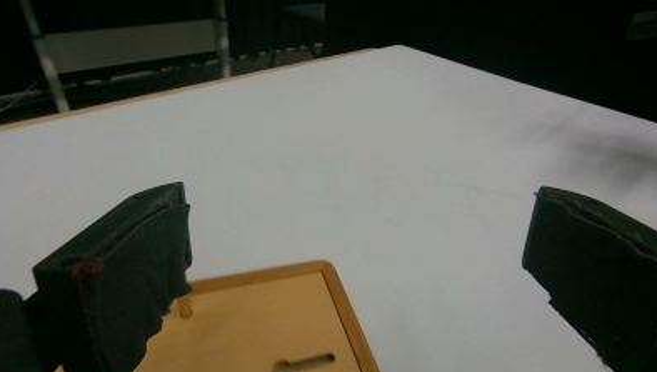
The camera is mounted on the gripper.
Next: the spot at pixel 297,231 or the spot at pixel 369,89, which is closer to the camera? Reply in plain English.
Out of the spot at pixel 297,231 and the spot at pixel 369,89, closest to the camera is the spot at pixel 297,231.
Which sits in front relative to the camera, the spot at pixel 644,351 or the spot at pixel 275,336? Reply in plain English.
Of the spot at pixel 644,351 and the spot at pixel 275,336, the one in front from the camera's view is the spot at pixel 644,351.
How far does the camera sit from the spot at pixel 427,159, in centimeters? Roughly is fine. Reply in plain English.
Along the camera's viewing axis, the spot at pixel 427,159 is 37 cm out.
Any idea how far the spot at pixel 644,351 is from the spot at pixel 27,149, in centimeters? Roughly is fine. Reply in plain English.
The spot at pixel 27,149 lies at a distance from the spot at pixel 644,351 of about 43 cm.
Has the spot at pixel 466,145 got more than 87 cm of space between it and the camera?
No
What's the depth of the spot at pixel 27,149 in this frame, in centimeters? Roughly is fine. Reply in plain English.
From where the picture was taken, the spot at pixel 27,149 is about 33 cm away.
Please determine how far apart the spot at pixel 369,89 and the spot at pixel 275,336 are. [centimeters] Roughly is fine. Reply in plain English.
The Euclidean distance from the spot at pixel 369,89 to the spot at pixel 275,336 measures 42 cm.
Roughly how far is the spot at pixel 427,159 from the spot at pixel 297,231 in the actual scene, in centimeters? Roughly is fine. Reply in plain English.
The Euclidean distance from the spot at pixel 427,159 to the spot at pixel 297,231 measures 17 cm.
